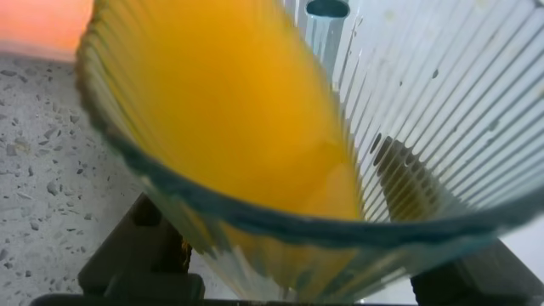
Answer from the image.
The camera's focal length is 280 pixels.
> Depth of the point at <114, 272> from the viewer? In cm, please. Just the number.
6.5
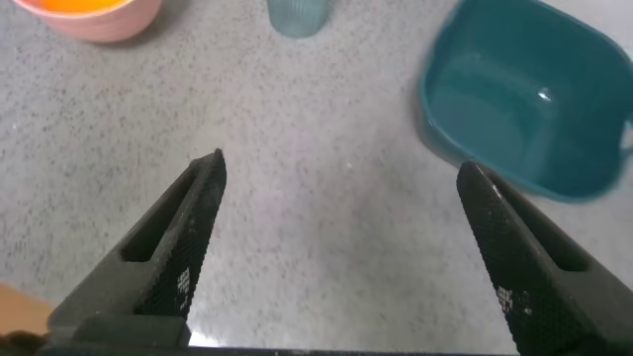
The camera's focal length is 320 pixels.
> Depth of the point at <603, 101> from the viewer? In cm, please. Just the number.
34.1
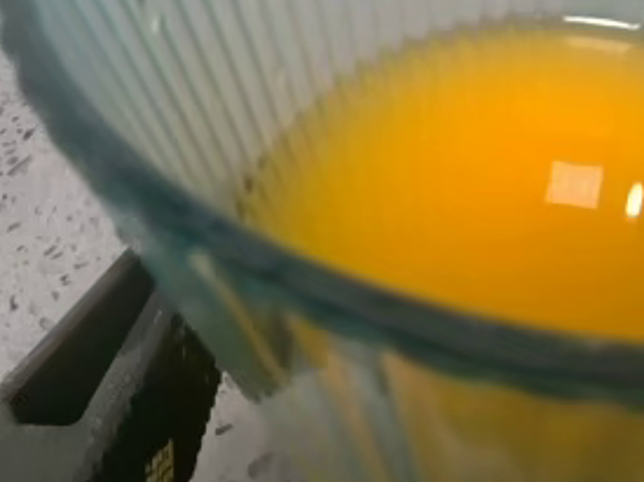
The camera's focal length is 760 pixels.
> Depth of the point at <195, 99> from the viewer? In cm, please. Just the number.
10.1
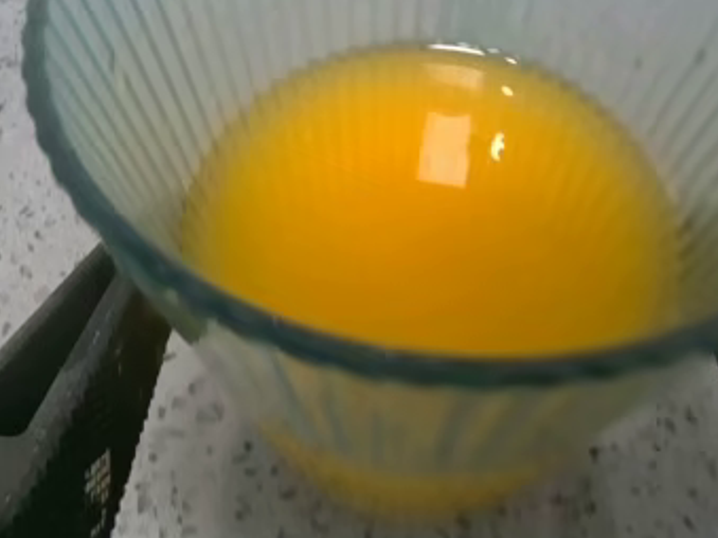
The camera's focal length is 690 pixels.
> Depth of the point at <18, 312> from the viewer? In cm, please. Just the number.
17.1
